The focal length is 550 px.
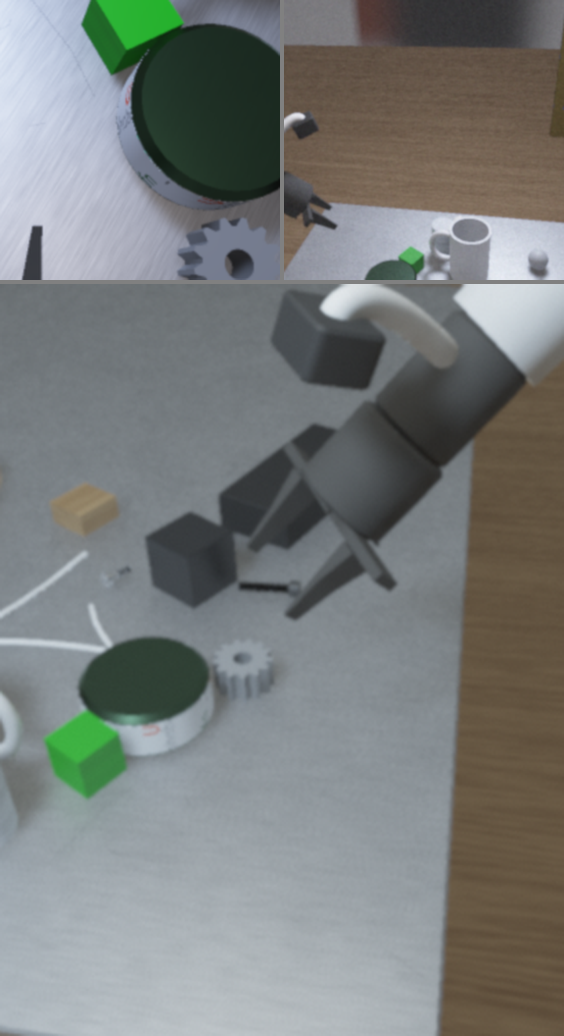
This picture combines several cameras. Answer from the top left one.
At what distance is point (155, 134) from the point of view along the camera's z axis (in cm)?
24.5

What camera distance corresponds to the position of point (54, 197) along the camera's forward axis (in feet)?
0.85

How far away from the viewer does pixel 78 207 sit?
0.26m

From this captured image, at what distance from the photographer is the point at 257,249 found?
0.26 meters
